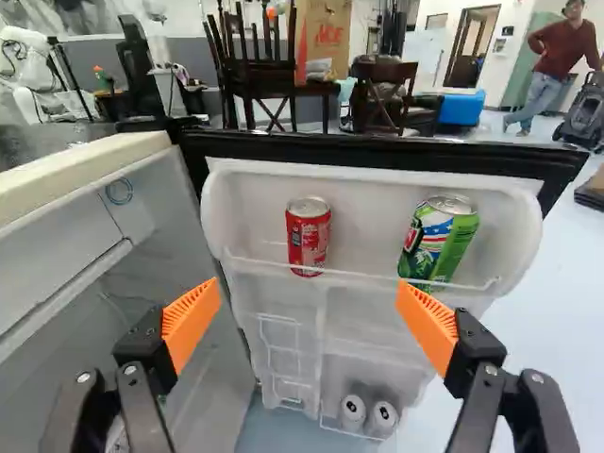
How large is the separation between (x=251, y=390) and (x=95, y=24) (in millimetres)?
4240

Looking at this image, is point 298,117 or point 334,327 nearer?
point 334,327

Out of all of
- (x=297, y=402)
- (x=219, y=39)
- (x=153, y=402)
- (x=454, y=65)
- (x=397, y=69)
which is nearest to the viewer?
(x=153, y=402)

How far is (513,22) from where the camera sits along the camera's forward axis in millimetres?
4795

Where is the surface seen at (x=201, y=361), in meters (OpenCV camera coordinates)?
(-0.295, 0.338, 0.597)

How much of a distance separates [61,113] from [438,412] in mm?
2978

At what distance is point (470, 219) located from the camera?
0.230 m

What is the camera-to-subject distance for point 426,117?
108.05 inches

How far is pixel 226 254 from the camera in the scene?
0.313 m

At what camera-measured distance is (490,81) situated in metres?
5.594

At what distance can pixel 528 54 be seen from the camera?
192.11 inches

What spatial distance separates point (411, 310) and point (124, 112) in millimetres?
2888

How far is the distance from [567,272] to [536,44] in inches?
164.83

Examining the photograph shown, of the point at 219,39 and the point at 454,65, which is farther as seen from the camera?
the point at 454,65

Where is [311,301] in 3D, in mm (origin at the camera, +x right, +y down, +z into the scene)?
(0, 107, 363)

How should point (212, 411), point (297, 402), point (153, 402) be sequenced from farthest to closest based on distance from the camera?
1. point (297, 402)
2. point (212, 411)
3. point (153, 402)

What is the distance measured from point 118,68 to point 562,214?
434.8 centimetres

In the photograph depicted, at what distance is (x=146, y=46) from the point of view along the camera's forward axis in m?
1.704

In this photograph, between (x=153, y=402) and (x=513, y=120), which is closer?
(x=153, y=402)

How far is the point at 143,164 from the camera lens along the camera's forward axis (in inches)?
10.28

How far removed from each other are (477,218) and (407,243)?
0.256 ft

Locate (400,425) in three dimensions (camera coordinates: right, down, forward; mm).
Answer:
(269, 577, 676)

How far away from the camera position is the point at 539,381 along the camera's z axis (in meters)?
0.096
